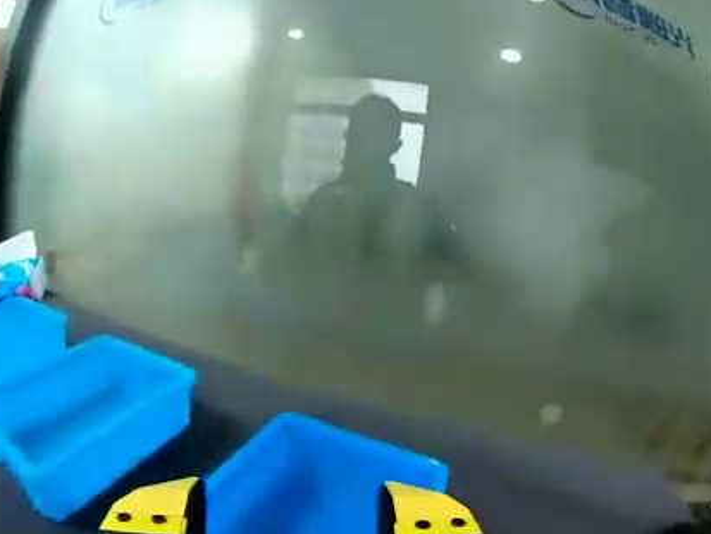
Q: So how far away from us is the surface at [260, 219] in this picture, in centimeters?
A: approximately 39.0 centimeters
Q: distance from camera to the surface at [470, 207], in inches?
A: approximately 13.4 inches
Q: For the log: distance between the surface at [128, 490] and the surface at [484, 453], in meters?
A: approximately 0.314 meters
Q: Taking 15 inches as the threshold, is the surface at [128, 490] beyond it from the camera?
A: nope
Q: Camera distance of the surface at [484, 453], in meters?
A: approximately 0.309 meters
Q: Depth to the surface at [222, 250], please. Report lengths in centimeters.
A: approximately 40.6 centimeters
